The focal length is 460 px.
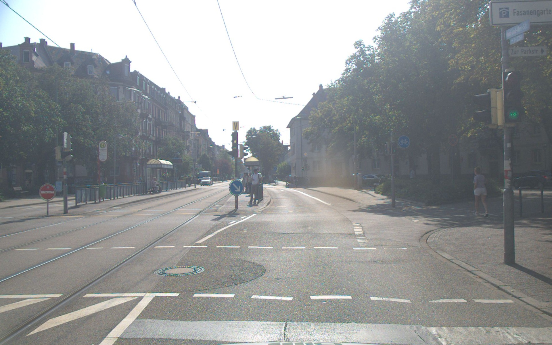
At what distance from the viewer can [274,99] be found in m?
42.7

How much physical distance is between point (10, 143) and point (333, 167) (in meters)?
47.6

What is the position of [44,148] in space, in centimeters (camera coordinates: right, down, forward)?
(-2268, -194, 4473)

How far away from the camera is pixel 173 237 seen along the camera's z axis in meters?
11.6

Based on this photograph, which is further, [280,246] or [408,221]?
[408,221]

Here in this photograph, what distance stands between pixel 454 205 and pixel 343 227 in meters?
9.95

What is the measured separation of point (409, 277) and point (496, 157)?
57.1m

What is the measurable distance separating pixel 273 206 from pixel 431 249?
46.7 ft

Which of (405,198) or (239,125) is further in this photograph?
(405,198)

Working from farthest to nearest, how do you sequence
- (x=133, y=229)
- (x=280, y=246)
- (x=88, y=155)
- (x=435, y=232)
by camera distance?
(x=88, y=155) > (x=133, y=229) > (x=435, y=232) > (x=280, y=246)

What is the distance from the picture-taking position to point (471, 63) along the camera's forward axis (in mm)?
18205

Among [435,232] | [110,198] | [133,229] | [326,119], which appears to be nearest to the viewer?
[435,232]

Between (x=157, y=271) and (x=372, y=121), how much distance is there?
24.5 metres

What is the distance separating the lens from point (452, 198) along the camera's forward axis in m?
24.4

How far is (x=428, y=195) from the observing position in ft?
78.2

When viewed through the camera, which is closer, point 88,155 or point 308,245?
point 308,245

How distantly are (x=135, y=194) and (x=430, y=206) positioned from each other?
75.0ft

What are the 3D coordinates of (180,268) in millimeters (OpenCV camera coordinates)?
(-1628, 1539, 7587)

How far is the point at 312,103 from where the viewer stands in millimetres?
78344

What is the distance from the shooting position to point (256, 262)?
26.6 feet

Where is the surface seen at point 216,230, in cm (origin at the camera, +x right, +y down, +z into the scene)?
(-177, 159, 1280)

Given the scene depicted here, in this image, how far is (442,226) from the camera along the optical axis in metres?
13.6

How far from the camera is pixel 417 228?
13.1 metres
